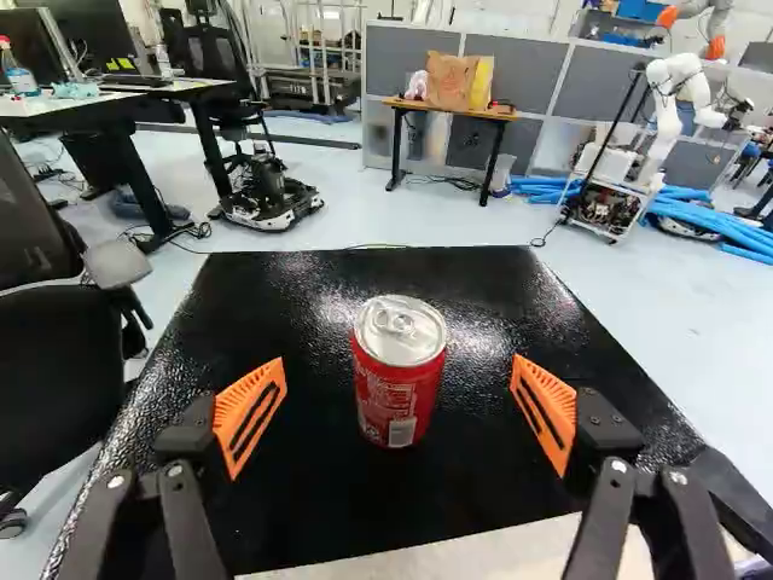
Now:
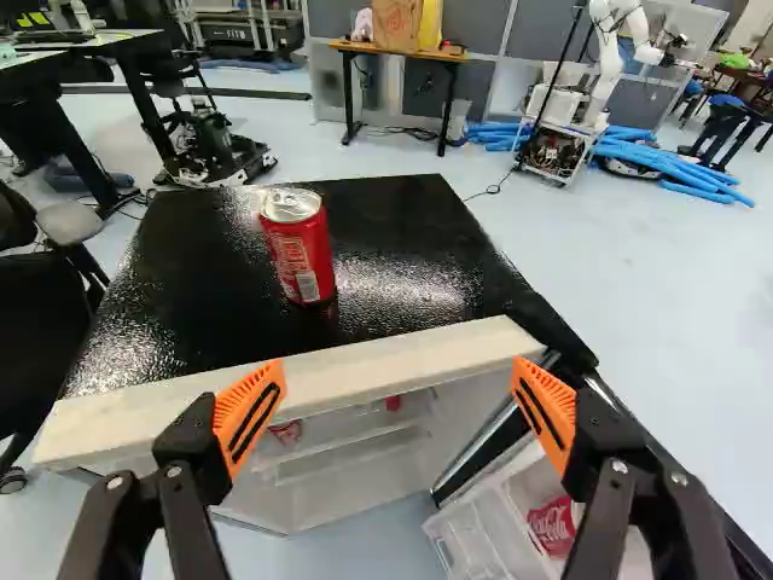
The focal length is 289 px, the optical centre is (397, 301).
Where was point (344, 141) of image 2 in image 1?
[388, 188]
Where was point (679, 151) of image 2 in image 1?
[736, 213]
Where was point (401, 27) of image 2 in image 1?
[454, 87]
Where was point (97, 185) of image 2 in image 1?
[155, 215]
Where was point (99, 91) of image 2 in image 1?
[170, 130]
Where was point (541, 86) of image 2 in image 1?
[593, 144]
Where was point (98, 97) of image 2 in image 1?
[168, 135]
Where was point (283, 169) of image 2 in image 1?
[329, 212]
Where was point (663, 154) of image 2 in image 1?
[721, 215]
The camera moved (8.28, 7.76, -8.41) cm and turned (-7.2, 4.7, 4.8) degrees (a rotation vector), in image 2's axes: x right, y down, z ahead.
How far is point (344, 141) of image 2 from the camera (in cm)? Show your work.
Same point in image 1: (388, 188)
Lens distortion: small
Corrected for the turn = (388, 188) rotated by (7.2, -4.7, -4.8) degrees = (351, 145)
Shift in x = 351 − 344 = 7 px, too small to triangulate
Depth by eye ≈ 266.0 cm
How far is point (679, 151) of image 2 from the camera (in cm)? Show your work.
Same point in image 1: (736, 213)
Lens distortion: too large to triangulate
Depth by eye ≈ 299.1 cm
